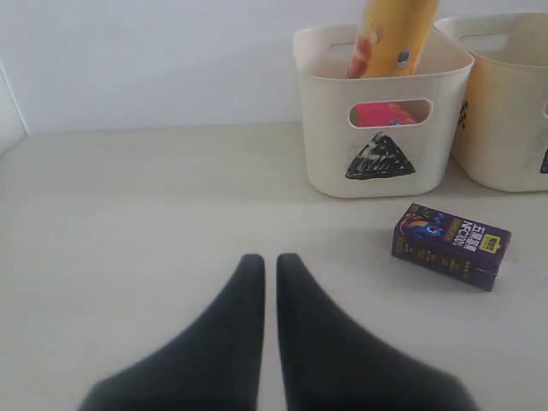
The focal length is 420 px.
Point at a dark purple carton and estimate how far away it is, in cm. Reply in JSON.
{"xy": [451, 245], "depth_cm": 36.0}
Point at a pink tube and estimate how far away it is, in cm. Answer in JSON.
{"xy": [386, 114], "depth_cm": 45.7}
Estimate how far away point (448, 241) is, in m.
0.36
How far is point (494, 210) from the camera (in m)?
0.45
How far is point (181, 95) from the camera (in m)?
0.69
